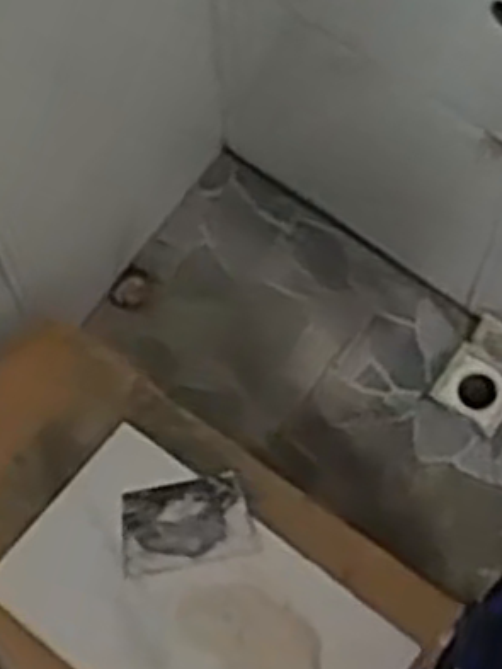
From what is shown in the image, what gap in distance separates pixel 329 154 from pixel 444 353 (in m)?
0.298

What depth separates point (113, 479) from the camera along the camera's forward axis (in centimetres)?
125.4

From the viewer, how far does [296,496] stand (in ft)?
4.127

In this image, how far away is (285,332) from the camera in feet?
5.295

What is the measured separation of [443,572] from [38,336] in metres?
0.550

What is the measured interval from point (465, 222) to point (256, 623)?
0.531m

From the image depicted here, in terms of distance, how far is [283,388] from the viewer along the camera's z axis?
1.587 metres

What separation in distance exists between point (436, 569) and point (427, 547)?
2.8 centimetres

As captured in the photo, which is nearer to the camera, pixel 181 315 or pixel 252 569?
pixel 252 569

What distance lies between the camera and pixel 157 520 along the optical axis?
1239 mm

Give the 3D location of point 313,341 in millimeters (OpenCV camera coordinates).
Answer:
(79, 10, 1607)

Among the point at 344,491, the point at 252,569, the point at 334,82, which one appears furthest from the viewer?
the point at 344,491

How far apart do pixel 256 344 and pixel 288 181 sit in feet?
0.678

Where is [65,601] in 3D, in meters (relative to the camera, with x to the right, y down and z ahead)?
(-0.180, 0.259, 1.198)

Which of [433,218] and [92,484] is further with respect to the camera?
[433,218]

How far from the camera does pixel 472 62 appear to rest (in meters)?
1.229

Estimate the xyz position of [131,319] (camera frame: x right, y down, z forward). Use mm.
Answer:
(-151, -18, 1604)

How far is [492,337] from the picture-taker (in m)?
1.573

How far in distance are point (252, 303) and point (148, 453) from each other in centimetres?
40.4

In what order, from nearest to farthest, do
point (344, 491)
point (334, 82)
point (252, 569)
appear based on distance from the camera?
point (252, 569), point (334, 82), point (344, 491)

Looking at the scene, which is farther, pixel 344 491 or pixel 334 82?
pixel 344 491

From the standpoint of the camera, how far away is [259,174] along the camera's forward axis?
1652mm

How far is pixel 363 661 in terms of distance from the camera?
1.174 m
